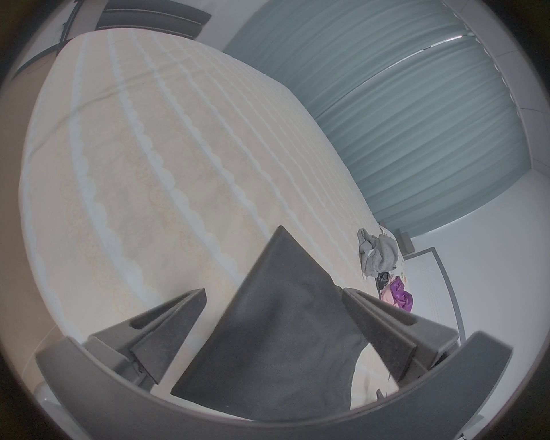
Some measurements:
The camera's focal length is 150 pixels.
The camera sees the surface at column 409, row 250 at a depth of 1.19m.
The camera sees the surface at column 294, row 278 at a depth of 0.19m.
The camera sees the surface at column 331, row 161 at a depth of 0.72m.
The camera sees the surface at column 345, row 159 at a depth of 1.35m.
